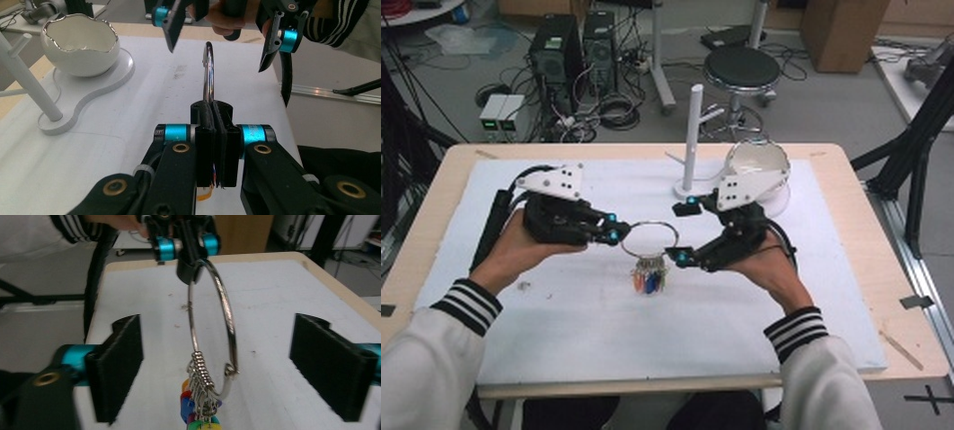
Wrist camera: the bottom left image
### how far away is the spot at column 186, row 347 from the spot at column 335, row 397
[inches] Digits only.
10.8

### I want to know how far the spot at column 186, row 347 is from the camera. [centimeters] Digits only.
34.0

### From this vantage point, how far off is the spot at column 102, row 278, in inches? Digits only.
19.5

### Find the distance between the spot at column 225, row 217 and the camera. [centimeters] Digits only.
178.6

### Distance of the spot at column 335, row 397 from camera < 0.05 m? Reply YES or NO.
NO.

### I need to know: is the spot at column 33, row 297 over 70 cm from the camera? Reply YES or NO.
YES.

